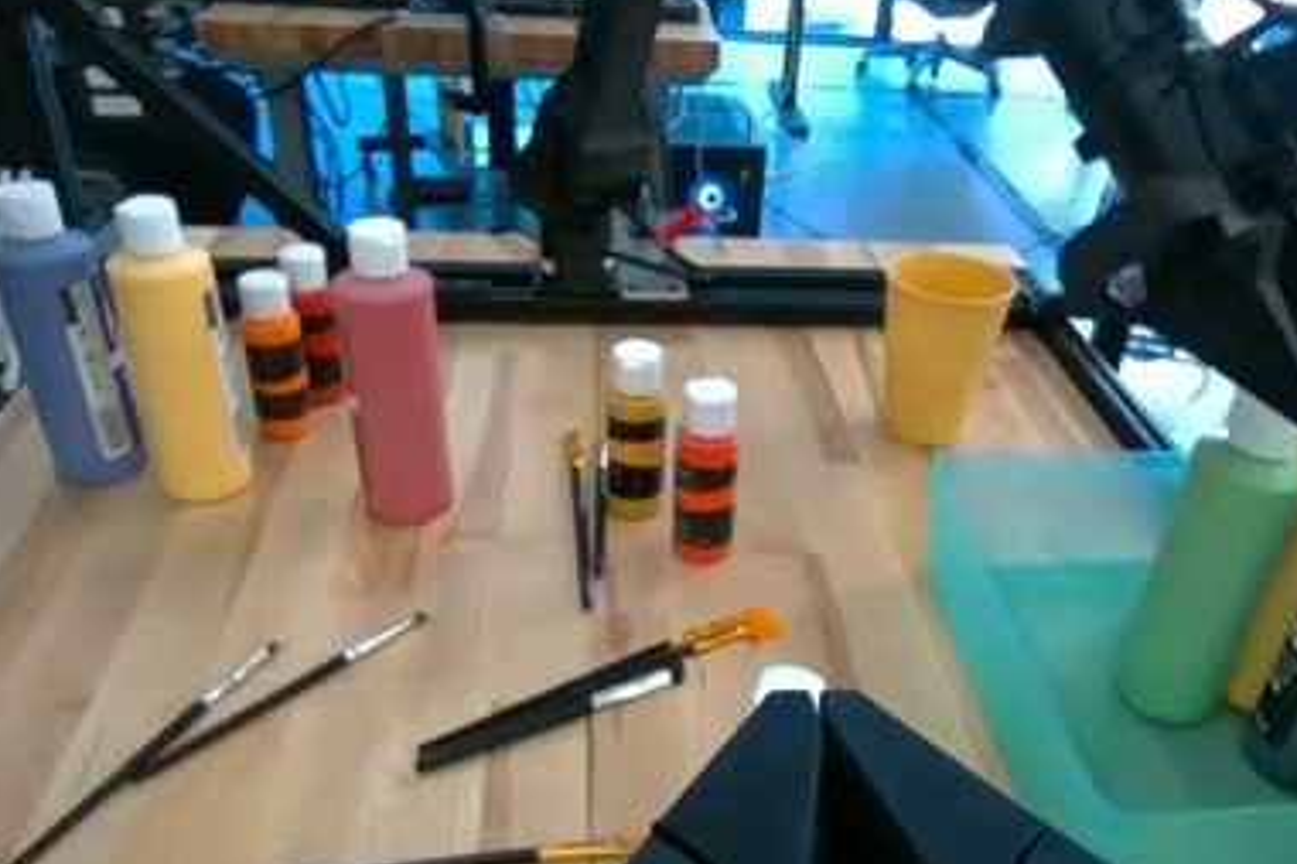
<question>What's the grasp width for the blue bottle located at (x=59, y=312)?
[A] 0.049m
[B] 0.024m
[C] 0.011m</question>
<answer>[A]</answer>
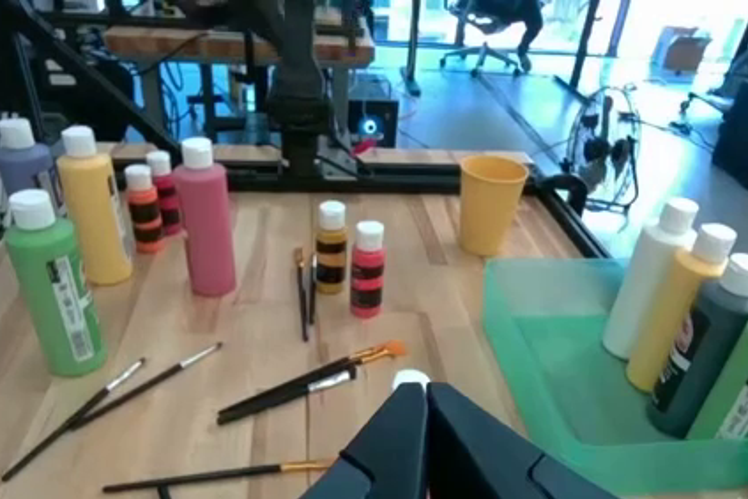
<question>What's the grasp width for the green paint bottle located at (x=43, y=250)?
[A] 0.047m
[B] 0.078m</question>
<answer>[A]</answer>
